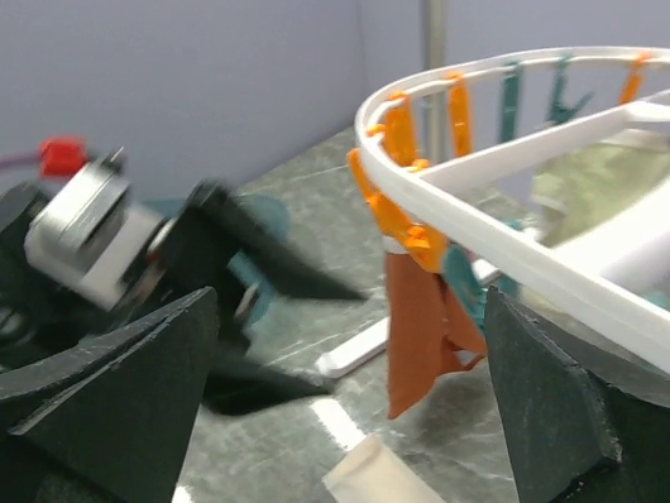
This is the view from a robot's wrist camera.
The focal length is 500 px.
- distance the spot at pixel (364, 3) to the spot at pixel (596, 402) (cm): 92.2
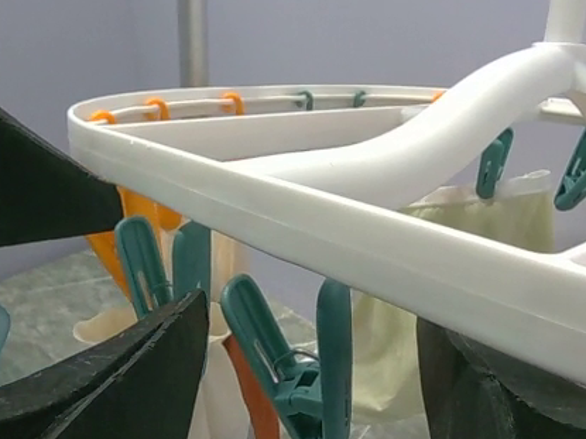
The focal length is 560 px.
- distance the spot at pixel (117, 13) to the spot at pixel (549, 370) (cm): 88.4
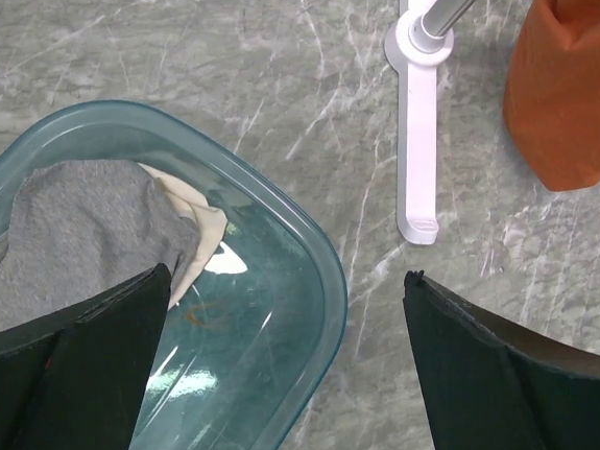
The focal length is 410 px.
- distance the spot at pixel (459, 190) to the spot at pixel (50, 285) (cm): 35.3
